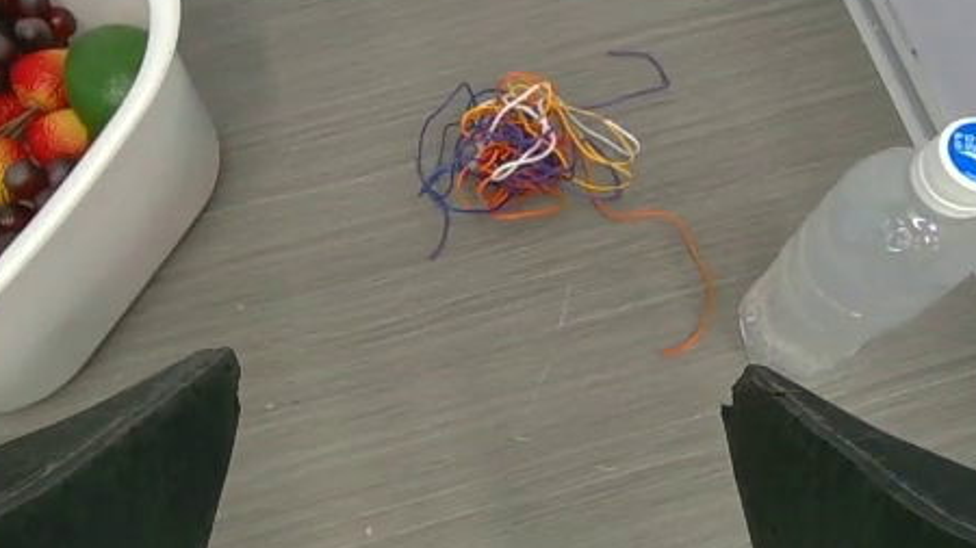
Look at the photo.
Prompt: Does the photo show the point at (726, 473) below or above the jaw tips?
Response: Below

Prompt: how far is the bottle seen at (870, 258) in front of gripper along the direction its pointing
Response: 14.5 cm

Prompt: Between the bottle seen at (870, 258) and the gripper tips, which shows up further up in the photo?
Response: The bottle seen at (870, 258)

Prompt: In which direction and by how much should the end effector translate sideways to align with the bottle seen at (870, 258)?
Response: Right 15.5 cm

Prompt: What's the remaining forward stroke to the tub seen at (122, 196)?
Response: 21.3 cm

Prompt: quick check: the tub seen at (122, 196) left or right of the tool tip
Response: Left

